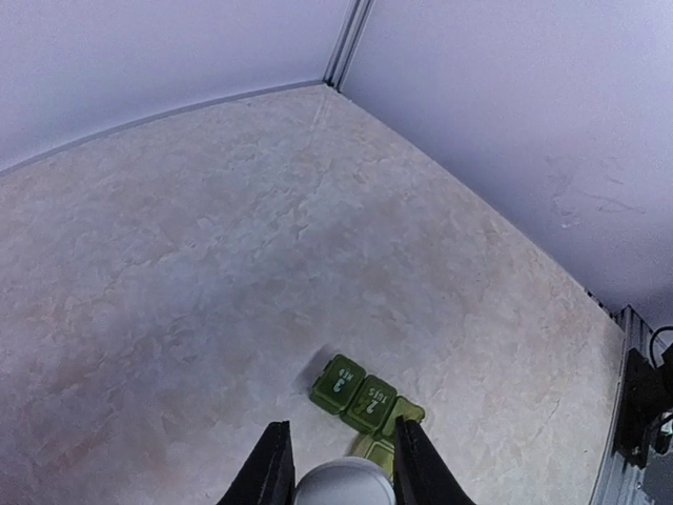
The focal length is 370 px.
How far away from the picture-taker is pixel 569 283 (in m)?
0.501

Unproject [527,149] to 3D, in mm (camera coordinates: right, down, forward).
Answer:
(320, -174, 556)

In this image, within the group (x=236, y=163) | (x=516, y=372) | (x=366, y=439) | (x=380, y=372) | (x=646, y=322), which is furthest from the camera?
(x=646, y=322)

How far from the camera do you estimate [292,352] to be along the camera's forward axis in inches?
11.76

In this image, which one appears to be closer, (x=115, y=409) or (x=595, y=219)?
(x=115, y=409)

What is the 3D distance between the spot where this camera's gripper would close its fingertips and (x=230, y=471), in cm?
17.9

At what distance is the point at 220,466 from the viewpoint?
8.69 inches

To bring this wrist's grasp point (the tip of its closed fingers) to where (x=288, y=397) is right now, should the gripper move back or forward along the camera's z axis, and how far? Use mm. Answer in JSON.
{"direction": "forward", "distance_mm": 178}

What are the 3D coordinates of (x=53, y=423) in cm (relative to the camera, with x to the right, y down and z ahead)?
(-20.4, 12.2, 19.2)

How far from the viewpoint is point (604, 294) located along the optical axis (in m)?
0.554

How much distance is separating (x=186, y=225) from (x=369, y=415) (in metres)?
0.245

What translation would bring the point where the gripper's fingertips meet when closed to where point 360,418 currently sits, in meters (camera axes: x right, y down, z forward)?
(0.015, 0.070, 0.159)

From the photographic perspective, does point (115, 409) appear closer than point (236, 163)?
Yes

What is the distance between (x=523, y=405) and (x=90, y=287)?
0.427 m

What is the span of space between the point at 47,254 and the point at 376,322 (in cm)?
32.1

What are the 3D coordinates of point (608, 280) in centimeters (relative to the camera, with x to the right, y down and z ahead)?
(48.3, 4.8, 54.1)

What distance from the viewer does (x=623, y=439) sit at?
0.321 metres

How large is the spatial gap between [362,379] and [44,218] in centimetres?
34.2

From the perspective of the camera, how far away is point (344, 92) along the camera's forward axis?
2.449 feet

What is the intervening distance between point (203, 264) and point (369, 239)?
185 mm

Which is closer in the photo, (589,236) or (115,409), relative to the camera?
(115,409)

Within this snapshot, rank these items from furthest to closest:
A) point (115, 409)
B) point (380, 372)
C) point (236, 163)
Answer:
point (236, 163), point (380, 372), point (115, 409)

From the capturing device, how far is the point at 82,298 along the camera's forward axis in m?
0.261

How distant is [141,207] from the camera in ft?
1.126

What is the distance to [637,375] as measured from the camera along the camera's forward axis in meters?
0.396

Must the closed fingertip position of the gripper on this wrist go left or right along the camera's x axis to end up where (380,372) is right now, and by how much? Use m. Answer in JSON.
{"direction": "right", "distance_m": 0.036}

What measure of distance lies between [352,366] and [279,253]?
140 mm
